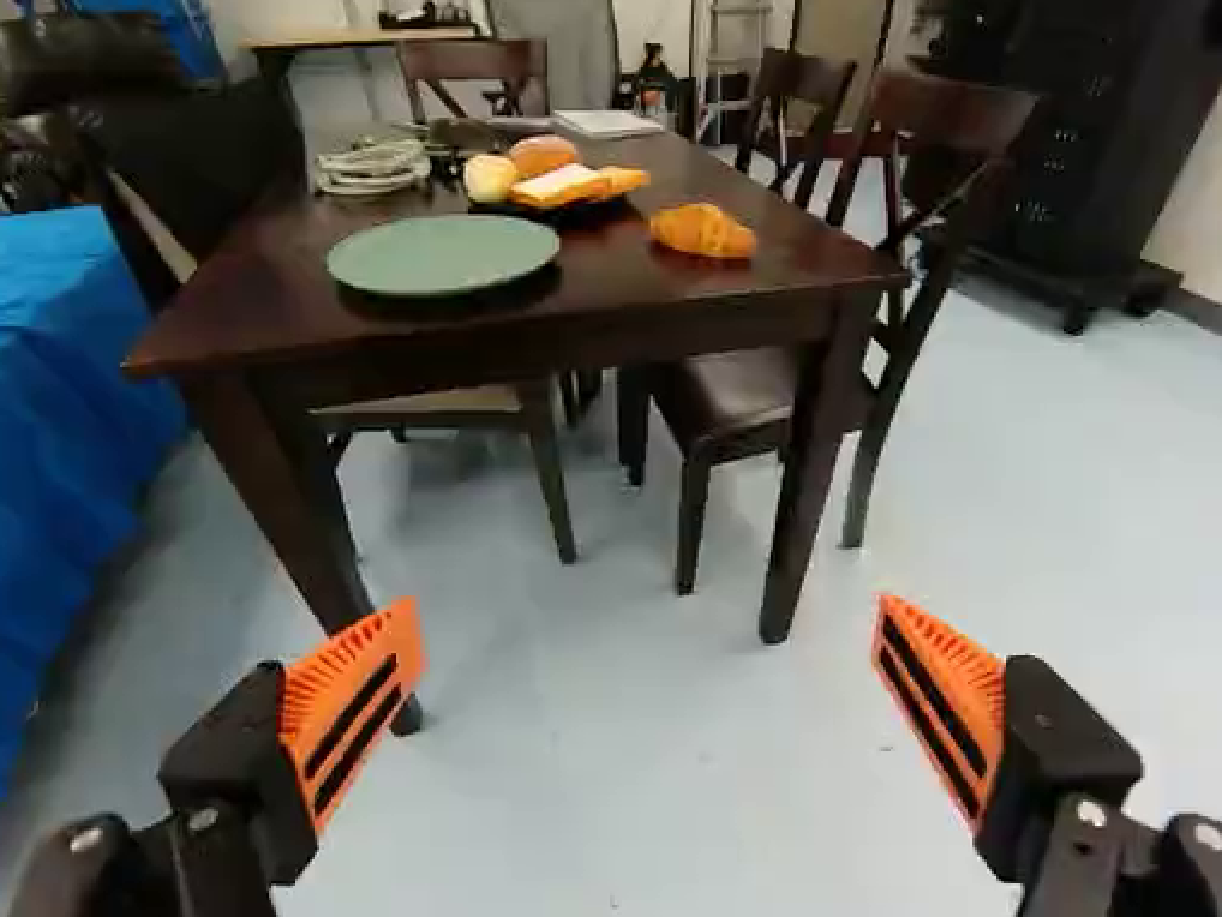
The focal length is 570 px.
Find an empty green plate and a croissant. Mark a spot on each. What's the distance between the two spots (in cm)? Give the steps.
Empty green plate: at (442, 258), depth: about 65.3 cm
Croissant: at (704, 229), depth: about 67.1 cm
Difference in the image plane: about 30.3 cm
Depth difference = 67.1 - 65.3 = 1.8 cm
Straight-line distance = sqrt(difference in the image plane^2 + depth difference^2) = sqrt(30.3^2 + 1.8^2) = 30.4 cm
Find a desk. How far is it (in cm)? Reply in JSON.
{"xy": [601, 277], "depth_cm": 63.2}
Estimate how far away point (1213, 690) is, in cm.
100.7
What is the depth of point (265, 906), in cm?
9.0
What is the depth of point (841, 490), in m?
1.384
